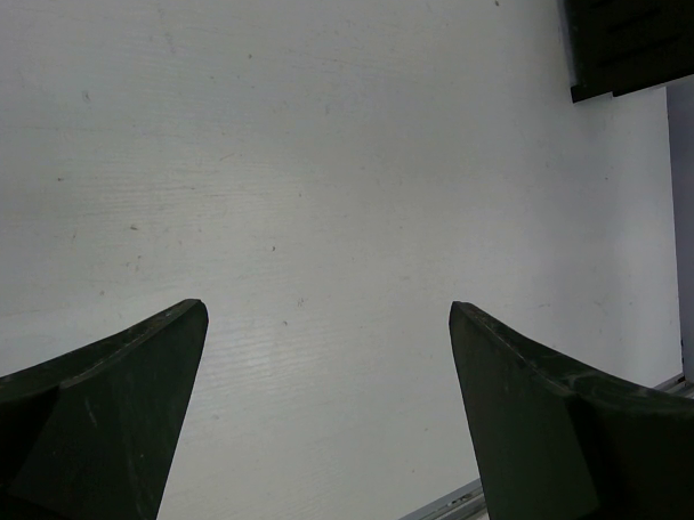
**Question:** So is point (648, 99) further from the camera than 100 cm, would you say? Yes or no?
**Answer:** No

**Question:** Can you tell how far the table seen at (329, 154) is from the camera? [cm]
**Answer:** Its depth is about 35.3 cm.

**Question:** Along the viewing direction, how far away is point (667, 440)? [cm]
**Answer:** Estimated at 5.1 cm.

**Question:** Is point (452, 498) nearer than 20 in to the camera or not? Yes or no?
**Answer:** Yes

